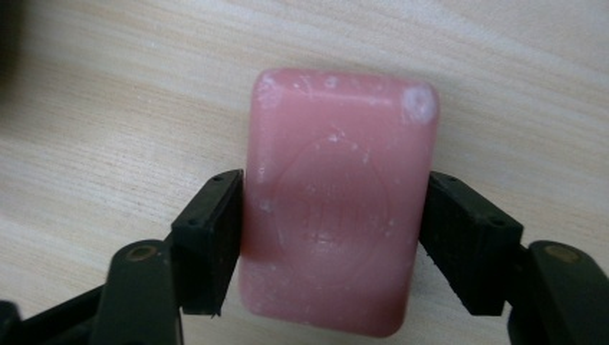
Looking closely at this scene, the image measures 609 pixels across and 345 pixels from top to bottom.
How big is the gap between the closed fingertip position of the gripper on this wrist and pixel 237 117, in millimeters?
45

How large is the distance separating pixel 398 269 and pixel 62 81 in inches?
5.65

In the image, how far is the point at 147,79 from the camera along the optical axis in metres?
0.120

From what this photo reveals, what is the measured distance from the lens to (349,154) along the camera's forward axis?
0.079m

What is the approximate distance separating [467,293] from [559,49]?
3.41 inches

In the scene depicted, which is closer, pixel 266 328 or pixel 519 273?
pixel 519 273

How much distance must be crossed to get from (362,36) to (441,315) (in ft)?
0.356

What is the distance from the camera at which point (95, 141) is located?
12.6cm

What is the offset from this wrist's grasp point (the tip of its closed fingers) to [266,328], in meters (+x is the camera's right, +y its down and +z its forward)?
(-0.024, 0.057, 0.018)

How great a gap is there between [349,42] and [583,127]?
83mm

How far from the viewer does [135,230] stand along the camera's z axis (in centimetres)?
13.0

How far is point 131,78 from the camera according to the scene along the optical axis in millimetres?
120

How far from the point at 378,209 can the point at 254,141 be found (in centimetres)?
3.7

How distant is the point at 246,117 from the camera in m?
0.117

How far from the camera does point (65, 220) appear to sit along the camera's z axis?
13.4cm

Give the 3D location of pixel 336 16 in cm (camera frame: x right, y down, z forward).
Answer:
(1.2, -5.5, 10.8)

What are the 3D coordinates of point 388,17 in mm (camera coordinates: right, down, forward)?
(29, -53, 106)

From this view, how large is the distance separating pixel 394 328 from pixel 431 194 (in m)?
0.039

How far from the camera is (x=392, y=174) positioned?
0.259 ft

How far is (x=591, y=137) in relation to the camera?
0.339ft

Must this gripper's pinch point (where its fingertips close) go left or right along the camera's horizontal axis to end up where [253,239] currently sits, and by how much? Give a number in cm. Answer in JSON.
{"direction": "left", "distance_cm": 2.3}

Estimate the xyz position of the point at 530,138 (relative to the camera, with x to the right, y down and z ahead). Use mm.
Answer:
(78, -12, 106)

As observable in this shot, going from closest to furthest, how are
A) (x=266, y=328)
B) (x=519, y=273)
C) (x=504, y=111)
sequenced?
1. (x=519, y=273)
2. (x=504, y=111)
3. (x=266, y=328)

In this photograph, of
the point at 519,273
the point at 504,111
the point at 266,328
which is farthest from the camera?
the point at 266,328

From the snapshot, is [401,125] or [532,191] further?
[532,191]

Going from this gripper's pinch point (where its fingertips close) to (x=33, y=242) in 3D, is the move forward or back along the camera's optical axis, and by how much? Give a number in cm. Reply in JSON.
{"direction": "forward", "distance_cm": 2.5}

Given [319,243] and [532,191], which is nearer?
[319,243]
